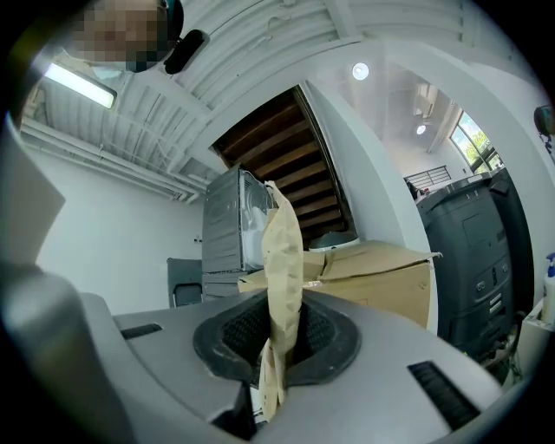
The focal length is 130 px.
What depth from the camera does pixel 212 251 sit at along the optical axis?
0.939 meters

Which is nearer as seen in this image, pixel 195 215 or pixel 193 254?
pixel 193 254

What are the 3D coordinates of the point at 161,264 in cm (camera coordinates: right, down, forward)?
(-192.9, 68.2, 170.1)

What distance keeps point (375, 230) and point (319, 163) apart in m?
1.192

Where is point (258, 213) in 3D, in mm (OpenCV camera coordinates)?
(-151, -70, 1004)

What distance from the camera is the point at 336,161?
1.718m

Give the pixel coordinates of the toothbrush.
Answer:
(283, 251)

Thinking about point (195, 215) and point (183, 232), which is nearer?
point (183, 232)

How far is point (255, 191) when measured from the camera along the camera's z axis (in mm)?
1102

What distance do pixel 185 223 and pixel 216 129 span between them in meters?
1.868

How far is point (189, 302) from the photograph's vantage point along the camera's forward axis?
170.0cm

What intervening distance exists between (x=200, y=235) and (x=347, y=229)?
2841mm

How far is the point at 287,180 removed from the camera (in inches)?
71.17

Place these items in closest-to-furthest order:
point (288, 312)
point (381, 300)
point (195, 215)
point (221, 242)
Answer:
point (288, 312)
point (381, 300)
point (221, 242)
point (195, 215)

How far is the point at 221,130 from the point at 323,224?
2.077 m

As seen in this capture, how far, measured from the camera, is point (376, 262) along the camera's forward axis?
268 millimetres

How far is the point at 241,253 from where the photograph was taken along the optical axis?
803 mm

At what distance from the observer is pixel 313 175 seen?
169.1 cm
